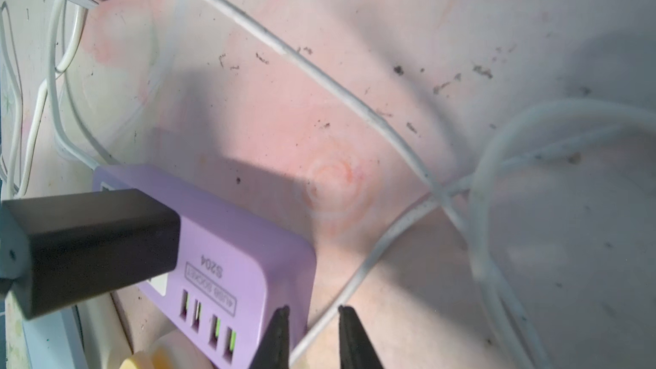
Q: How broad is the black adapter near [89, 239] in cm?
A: 4 cm.
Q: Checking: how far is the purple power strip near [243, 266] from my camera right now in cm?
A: 11 cm.
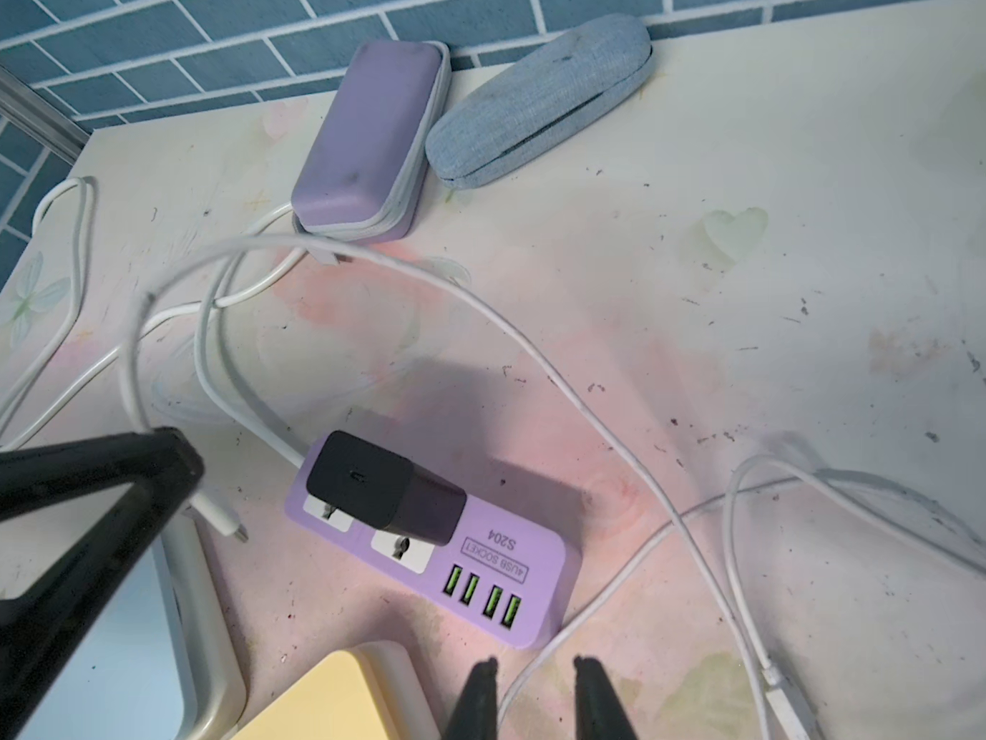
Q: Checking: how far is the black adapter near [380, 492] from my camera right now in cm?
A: 19 cm.
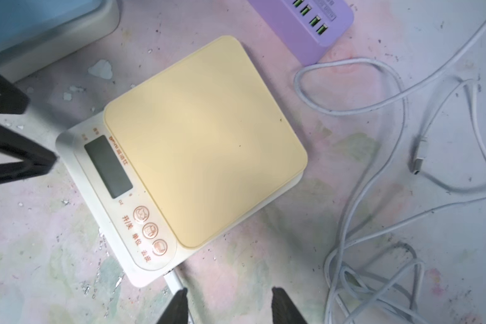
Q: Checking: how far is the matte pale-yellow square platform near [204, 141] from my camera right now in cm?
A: 17 cm.
